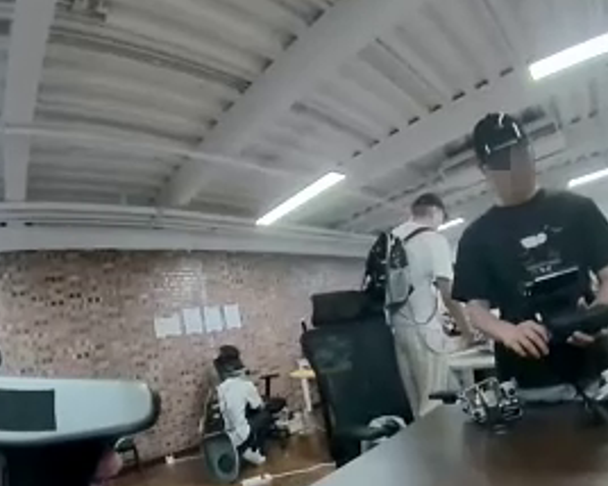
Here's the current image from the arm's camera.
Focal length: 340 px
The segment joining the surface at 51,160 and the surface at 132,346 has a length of 201.7 cm.
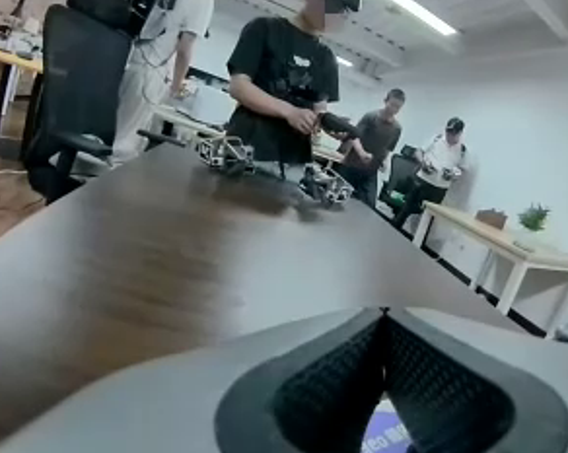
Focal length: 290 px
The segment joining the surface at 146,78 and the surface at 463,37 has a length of 363.9 cm.
